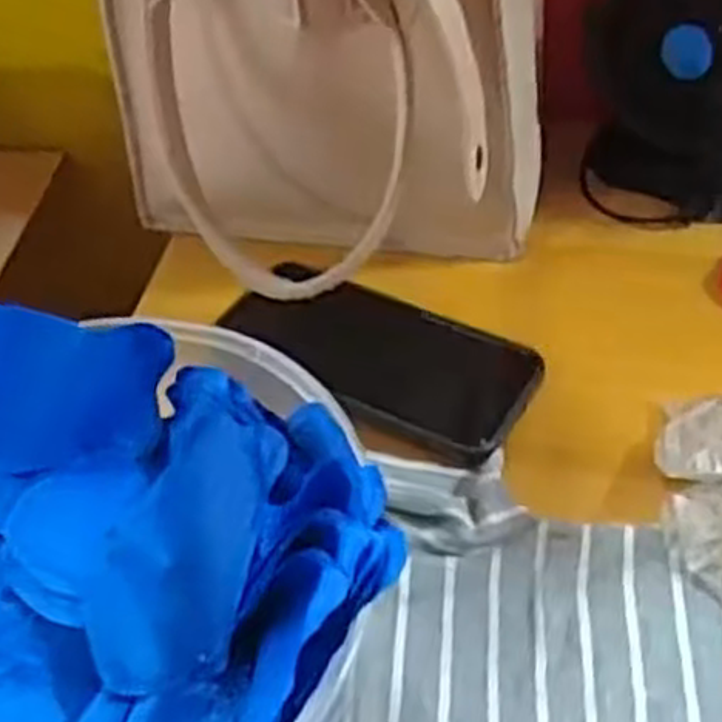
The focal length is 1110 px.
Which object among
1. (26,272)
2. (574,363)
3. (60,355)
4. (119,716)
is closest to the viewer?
(119,716)

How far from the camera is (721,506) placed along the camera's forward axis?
487mm

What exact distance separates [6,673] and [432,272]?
313mm

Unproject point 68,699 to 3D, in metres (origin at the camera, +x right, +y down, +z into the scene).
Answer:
(-0.110, 0.127, 0.429)

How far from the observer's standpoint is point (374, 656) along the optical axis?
471mm

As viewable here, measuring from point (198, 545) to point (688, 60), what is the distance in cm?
36.0

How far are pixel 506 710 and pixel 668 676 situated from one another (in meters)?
0.066

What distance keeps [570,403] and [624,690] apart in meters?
0.156

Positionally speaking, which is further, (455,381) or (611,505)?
(455,381)

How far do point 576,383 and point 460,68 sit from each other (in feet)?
0.611

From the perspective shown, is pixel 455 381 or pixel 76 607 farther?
pixel 455 381

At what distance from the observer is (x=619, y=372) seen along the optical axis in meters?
0.573

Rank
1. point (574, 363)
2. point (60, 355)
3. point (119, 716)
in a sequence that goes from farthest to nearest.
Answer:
point (574, 363) > point (60, 355) > point (119, 716)

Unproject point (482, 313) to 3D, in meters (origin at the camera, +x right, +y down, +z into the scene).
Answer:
(0.067, -0.026, 0.610)

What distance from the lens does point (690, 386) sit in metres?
0.560

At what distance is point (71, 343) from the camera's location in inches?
18.50

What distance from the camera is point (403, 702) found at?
458mm

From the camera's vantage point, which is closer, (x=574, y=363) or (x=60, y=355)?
(x=60, y=355)

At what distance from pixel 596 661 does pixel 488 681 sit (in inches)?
1.76

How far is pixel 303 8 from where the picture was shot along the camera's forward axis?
18.63 inches

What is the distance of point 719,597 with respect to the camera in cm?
47.2

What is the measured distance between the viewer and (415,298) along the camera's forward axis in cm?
61.7

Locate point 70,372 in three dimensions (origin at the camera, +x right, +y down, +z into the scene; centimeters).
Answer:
(-12.3, 0.5, 47.1)
